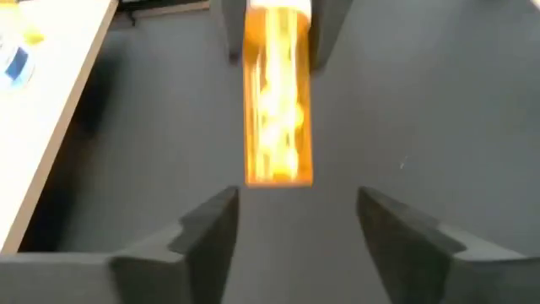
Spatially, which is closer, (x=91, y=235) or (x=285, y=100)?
(x=285, y=100)

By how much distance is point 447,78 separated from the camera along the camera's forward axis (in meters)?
0.27

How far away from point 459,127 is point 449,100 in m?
0.03

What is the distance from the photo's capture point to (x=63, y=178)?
0.838 ft

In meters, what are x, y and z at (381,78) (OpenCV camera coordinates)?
(0.112, -0.079, 0.280)

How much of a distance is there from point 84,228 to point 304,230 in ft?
0.60

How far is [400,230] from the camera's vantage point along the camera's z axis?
0.08m

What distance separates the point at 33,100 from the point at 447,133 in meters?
0.38

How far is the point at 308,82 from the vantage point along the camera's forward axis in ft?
0.30

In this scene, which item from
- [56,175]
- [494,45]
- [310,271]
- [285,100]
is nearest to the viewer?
[285,100]

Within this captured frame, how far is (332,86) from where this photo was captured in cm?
28.0

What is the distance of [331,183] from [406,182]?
0.198 feet

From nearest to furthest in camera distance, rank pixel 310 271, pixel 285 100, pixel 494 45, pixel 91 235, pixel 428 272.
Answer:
pixel 428 272
pixel 285 100
pixel 310 271
pixel 91 235
pixel 494 45

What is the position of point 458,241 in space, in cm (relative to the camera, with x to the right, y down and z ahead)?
(4.4, 2.0, 6.4)

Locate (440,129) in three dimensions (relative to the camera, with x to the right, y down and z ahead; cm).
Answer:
(15.0, -2.2, 24.2)

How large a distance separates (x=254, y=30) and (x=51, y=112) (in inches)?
9.63

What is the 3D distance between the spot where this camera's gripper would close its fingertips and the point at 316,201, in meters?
0.12

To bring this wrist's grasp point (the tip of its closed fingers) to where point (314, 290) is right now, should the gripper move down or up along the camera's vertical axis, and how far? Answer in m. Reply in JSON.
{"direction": "down", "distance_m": 0.075}

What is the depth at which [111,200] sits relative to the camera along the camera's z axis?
0.783ft

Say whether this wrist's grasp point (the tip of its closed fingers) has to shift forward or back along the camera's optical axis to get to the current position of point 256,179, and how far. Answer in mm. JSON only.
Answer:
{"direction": "back", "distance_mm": 24}

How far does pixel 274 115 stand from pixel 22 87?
29.9cm

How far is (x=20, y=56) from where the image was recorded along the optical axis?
0.26 m

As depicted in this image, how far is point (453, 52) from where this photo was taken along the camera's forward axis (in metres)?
0.29

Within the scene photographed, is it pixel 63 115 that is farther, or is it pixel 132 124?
pixel 132 124

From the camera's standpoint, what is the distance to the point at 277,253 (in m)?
0.20

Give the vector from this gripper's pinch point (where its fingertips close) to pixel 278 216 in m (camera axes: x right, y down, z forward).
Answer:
(-0.006, 0.030, 0.108)
